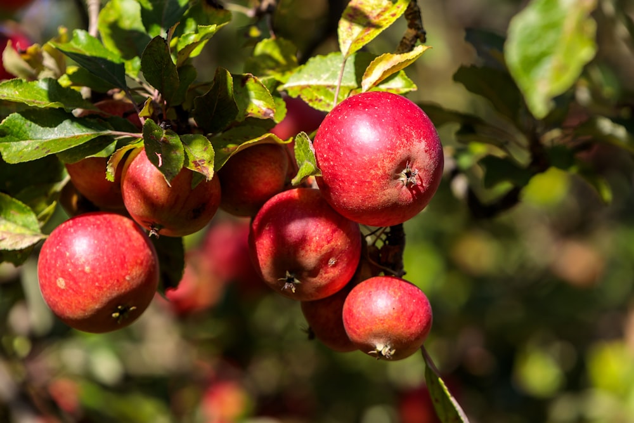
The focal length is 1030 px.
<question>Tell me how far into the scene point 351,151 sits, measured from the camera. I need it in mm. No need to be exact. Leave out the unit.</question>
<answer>520</answer>
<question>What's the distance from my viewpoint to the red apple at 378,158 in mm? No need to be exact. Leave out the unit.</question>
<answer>518</answer>
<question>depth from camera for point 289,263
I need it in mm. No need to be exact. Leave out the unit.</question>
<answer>543</answer>
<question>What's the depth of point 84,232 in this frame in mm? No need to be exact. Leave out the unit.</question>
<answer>559</answer>
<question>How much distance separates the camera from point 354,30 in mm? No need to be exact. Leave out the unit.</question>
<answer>567</answer>
